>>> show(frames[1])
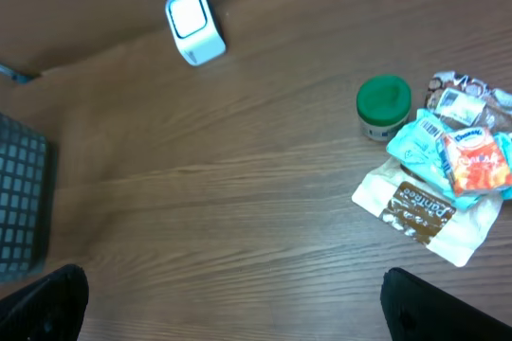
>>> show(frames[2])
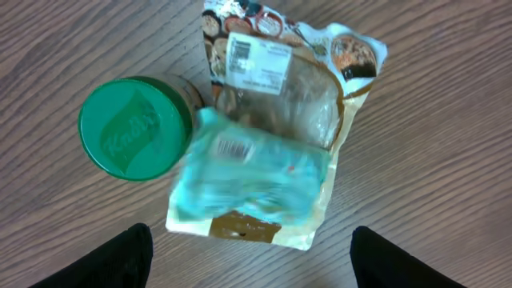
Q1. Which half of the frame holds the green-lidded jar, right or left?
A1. left

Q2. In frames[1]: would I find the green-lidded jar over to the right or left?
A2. right

